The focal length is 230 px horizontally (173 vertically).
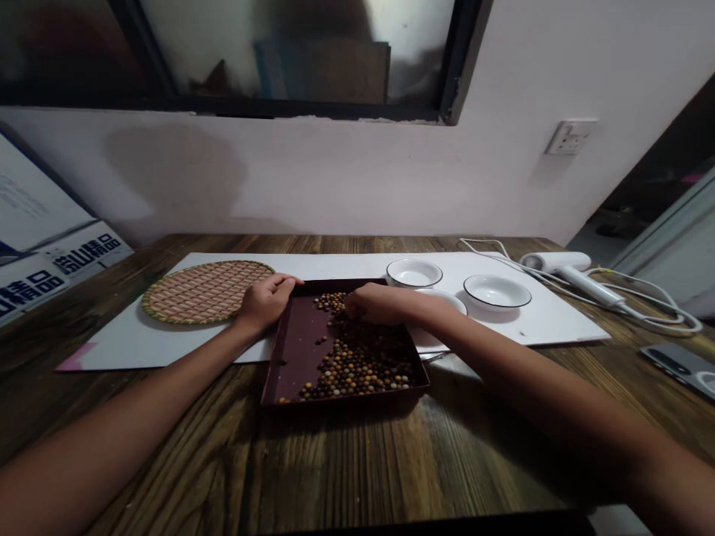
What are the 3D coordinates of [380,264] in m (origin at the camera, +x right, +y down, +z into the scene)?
(0.057, -0.012, 0.570)

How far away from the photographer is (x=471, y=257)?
1.917 feet

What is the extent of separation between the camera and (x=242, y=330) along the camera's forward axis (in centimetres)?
32.5

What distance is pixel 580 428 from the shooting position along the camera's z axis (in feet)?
0.639

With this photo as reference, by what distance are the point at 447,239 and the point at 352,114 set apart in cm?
49.2

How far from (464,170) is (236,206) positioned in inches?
24.73

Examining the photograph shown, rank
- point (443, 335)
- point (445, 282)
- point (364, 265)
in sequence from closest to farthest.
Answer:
point (443, 335) < point (445, 282) < point (364, 265)

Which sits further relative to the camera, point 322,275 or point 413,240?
point 413,240

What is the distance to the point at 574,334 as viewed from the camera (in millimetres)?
363

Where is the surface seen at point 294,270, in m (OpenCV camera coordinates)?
(-0.144, 0.006, 0.545)

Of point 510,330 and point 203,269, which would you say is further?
point 203,269

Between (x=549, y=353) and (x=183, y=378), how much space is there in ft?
1.651

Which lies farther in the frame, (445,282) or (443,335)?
(445,282)

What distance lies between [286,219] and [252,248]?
14.8cm

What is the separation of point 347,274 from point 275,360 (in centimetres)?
27.2

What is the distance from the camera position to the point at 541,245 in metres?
0.716

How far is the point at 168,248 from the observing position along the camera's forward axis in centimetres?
64.0

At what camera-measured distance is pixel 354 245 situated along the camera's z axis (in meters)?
0.679

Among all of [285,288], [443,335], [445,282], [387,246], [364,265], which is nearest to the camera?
[443,335]

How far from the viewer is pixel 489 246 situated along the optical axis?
0.691m

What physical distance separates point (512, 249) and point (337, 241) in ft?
1.733

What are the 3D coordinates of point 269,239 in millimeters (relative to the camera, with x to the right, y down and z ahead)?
(-262, -114, 712)

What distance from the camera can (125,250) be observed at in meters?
0.707
